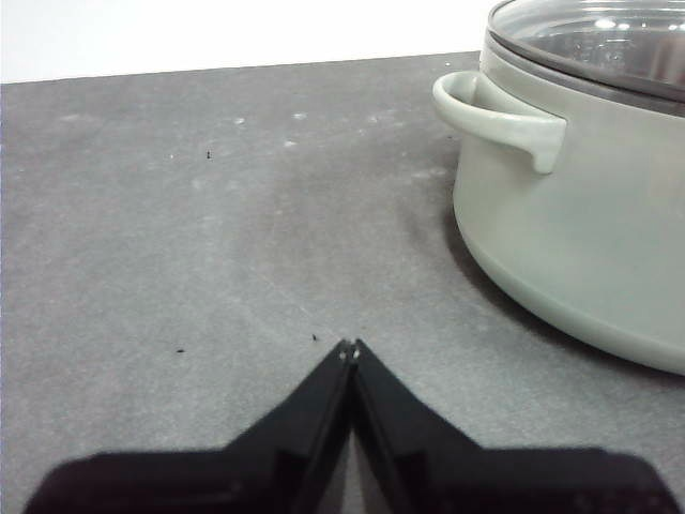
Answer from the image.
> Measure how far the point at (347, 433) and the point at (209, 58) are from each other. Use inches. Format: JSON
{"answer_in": 26.6}
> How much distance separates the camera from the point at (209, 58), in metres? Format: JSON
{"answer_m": 0.682}
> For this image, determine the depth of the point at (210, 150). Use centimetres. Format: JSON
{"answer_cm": 46.4}
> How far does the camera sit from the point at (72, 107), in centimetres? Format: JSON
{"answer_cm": 56.4}
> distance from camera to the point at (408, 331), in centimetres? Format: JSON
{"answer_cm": 27.2}
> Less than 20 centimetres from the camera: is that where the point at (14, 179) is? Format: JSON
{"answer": false}
